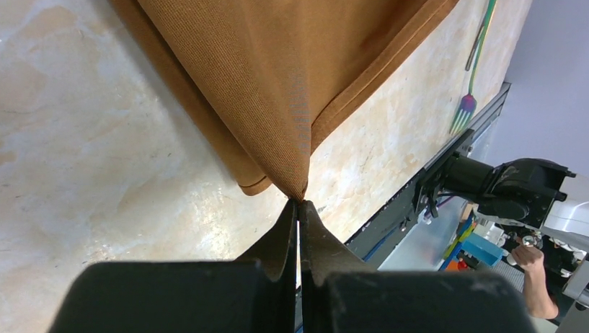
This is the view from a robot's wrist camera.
Operator: Please report the distance between the lens and the point at column 233, row 101. Measure in centimeters. Roughly is fine.
Robot: It's 13 cm away.
Operator: Which one is closer to the lens, the point at column 178, row 140 or the point at column 472, row 225, in this image?
Robot: That's the point at column 178, row 140.
Operator: From where this photo was taken, how far away is the point at column 440, row 194? Measure in centimeters. Roughly is fine.
Robot: It's roughly 48 cm from the lens.
Operator: Is the distance from the camera to the point at column 144, row 168 smaller than the distance from the camera to the point at column 54, row 141? True or false?
Robot: False.
Operator: Find the distance between the point at column 234, row 130 and the camera. Measure in centimeters. Roughly is fine.
Robot: I'd estimate 14 cm.
